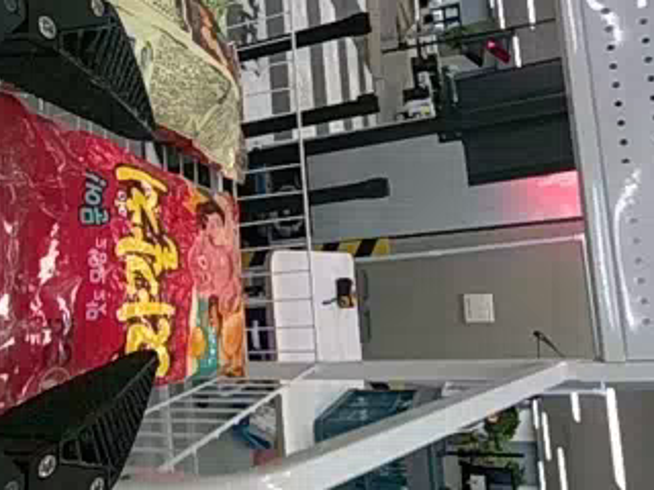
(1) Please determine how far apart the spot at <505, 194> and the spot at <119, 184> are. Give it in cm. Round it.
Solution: About 184 cm
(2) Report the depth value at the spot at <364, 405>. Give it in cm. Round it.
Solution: About 107 cm
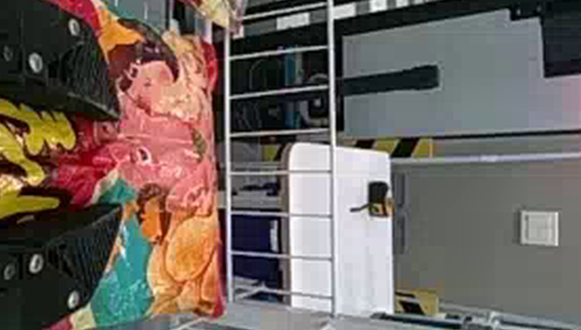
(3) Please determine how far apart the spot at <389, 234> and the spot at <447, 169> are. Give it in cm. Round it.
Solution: About 80 cm
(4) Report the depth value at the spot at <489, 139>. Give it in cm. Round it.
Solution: About 180 cm
